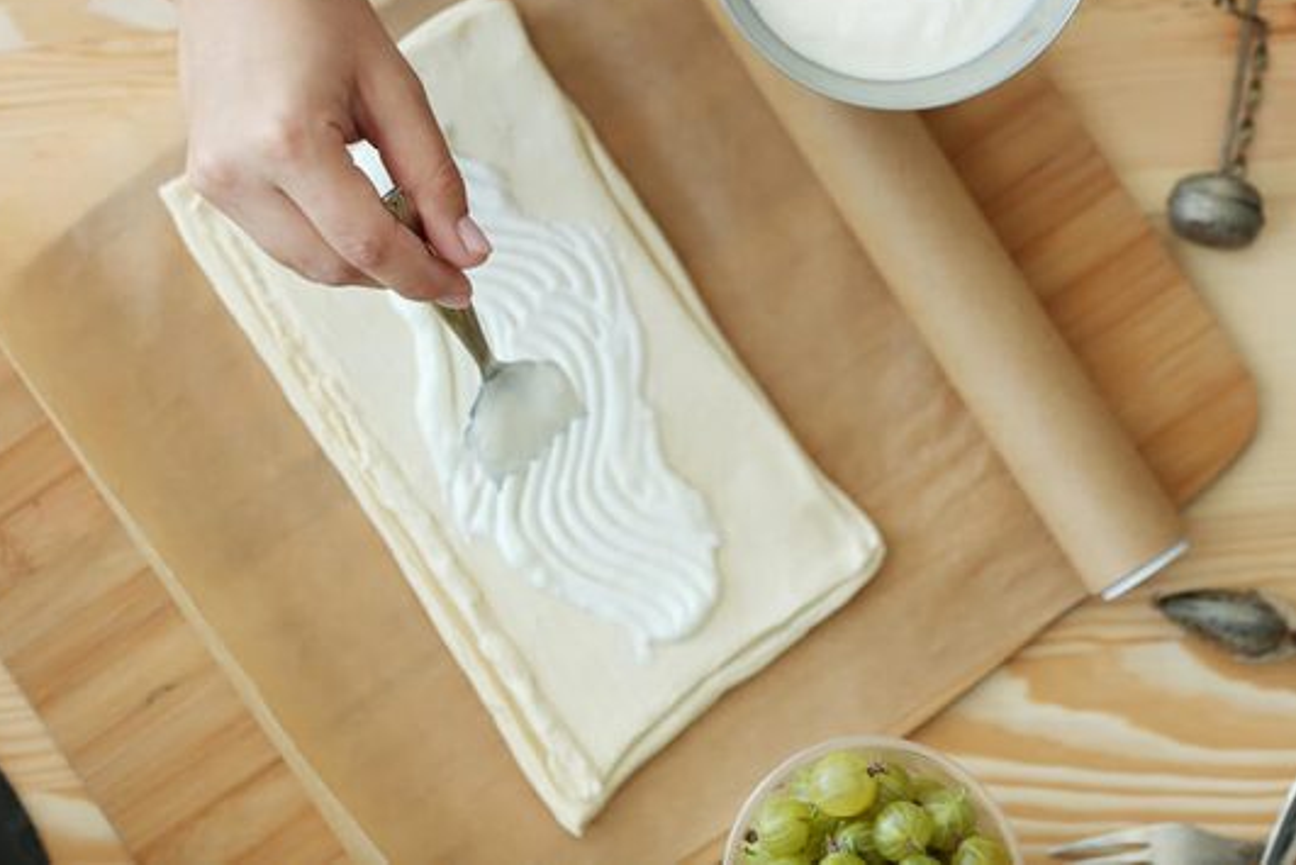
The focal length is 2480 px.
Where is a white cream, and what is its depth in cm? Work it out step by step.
Location: (598, 459)
Edge pixels: (461, 162), (651, 644)
Apparent size = sqrt((651 - 461)^2 + (644 - 162)^2) = 518 px
True size: about 16.7 cm
Distance = focal length * true size / apparent size = 2480 * 16.7 / 518 = 80.0 cm
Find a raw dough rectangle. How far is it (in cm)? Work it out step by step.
Location: (690, 398)
Edge pixels: (405, 40), (697, 712)
Apparent size = sqrt((697 - 405)^2 + (712 - 40)^2) = 733 px
True size: about 23.6 cm
Distance = focal length * true size / apparent size = 2480 * 23.6 / 733 = 79.8 cm
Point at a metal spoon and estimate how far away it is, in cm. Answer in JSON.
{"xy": [1229, 183], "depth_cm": 80.3}
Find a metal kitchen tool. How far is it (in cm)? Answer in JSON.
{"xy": [1294, 634], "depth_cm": 80.5}
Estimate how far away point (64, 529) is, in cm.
79.9
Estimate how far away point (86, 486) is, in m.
0.80
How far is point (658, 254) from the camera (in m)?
0.81
